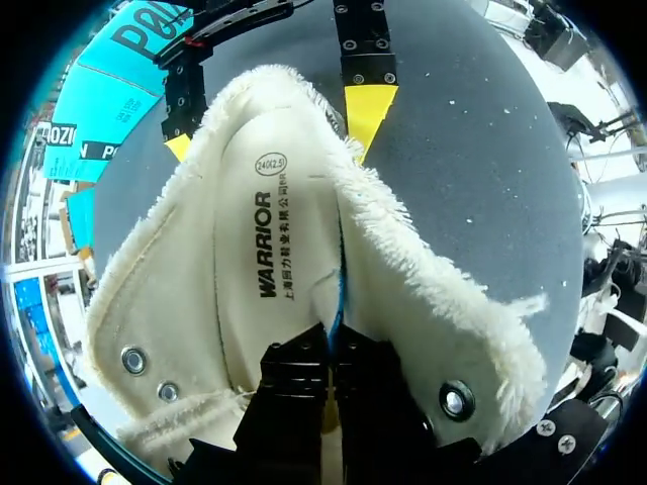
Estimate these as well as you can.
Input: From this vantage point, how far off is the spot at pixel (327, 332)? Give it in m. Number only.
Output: 0.097
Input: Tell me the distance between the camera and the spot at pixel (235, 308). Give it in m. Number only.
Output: 0.099
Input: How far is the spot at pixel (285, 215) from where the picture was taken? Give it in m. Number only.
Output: 0.096
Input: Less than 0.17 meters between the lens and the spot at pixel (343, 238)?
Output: yep
